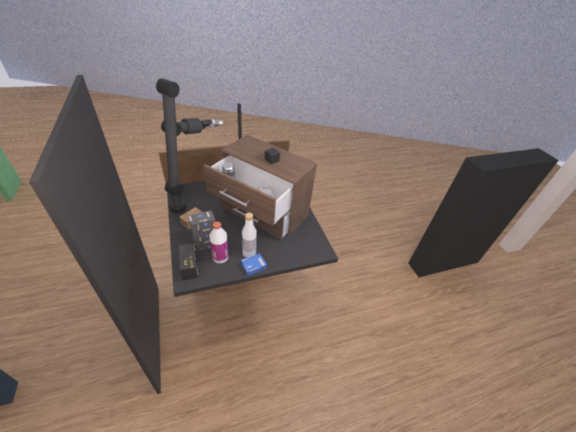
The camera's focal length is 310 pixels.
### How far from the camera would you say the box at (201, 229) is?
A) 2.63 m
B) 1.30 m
B

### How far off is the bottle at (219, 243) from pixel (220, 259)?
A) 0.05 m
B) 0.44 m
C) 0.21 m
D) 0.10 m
D

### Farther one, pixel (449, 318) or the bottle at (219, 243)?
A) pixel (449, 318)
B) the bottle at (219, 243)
A

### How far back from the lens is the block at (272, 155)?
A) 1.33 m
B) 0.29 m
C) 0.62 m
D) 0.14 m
A

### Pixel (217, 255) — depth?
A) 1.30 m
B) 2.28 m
A

